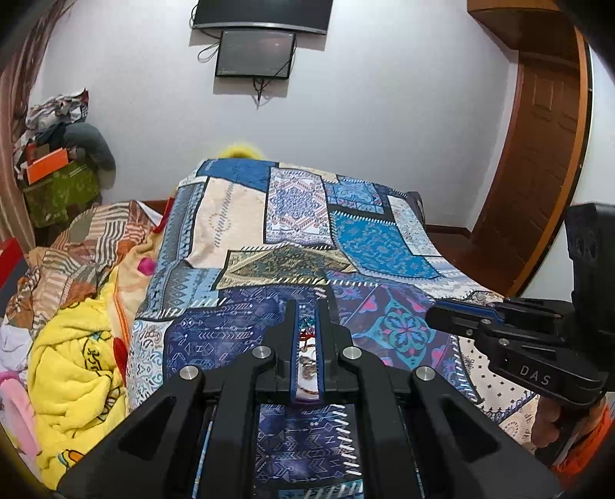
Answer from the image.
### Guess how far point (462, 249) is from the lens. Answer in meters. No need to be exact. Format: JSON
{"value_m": 1.8}

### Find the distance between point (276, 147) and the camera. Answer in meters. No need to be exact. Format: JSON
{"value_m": 1.3}

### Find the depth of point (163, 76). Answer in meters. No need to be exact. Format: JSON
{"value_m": 0.9}

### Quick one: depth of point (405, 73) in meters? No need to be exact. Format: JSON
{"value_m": 1.1}

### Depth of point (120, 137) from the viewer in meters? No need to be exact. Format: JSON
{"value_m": 1.0}

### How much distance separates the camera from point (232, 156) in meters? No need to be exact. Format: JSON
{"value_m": 1.3}

